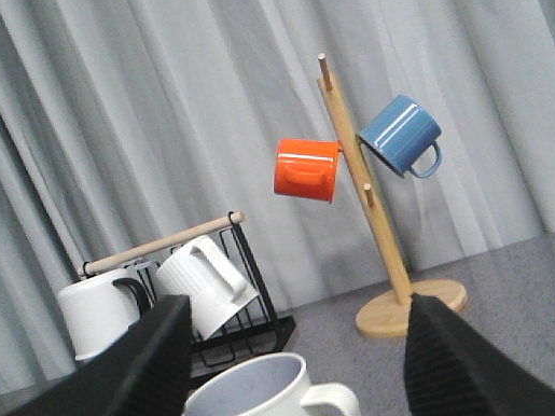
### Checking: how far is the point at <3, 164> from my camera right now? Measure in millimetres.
898 mm

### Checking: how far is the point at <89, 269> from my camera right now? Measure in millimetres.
721 mm

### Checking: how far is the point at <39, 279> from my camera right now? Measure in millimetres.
962 mm

